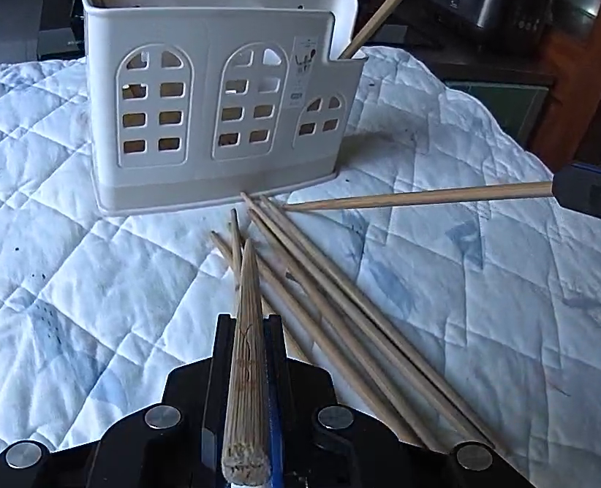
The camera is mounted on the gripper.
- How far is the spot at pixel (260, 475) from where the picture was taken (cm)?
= 7.2
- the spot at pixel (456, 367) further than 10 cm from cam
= yes
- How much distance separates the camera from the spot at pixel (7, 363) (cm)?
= 19.3
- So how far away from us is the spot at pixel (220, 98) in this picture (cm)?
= 25.8
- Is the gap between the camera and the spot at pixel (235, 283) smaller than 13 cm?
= no
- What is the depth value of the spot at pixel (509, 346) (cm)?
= 27.6
